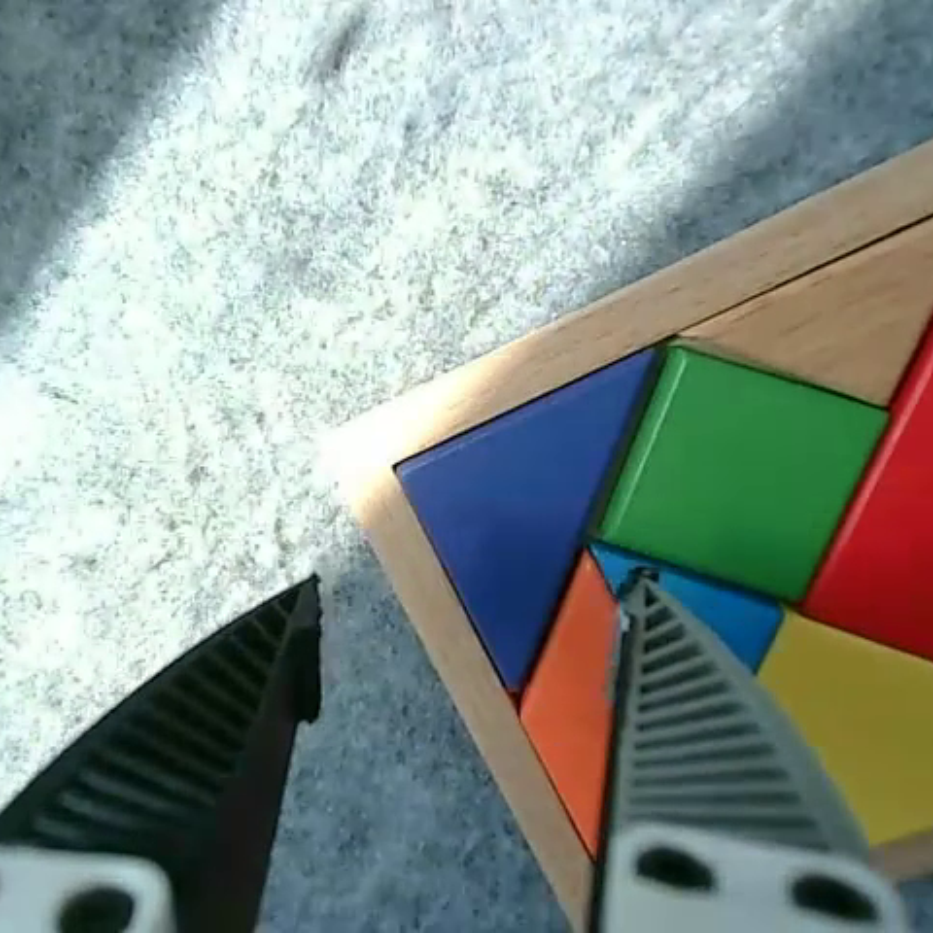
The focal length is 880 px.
Question: Estimate how far from the lens the green square at (741,469) is.
[A] 0.145 m
[B] 0.044 m
[C] 0.066 m
[D] 0.097 m
Answer: A

Question: Grasp planning: width of the green square at (741,469)?
[A] 0.097 m
[B] 0.059 m
[C] 0.035 m
Answer: C

Question: Depth estimate for the blue triangle at (527,496), please.
[A] 0.153 m
[B] 0.241 m
Answer: A

Question: Estimate the camera's range to the tray at (566,358).
[A] 0.148 m
[B] 0.072 m
Answer: A

